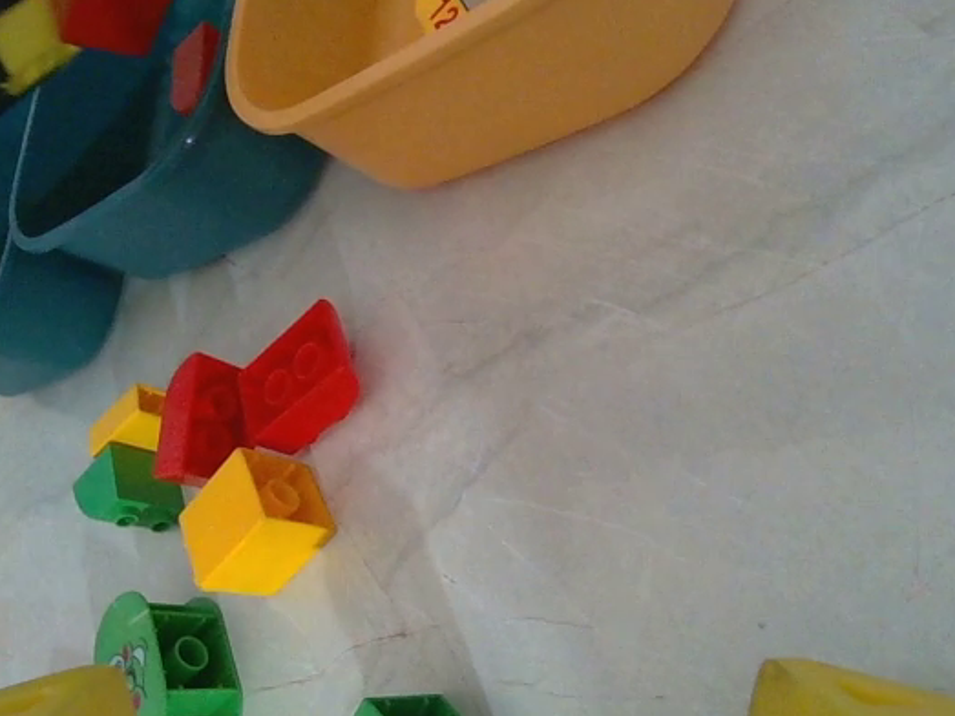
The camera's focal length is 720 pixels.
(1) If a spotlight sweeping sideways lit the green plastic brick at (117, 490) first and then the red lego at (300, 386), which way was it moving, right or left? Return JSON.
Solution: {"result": "right"}
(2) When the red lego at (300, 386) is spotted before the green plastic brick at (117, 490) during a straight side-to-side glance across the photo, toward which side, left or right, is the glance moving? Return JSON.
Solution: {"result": "left"}
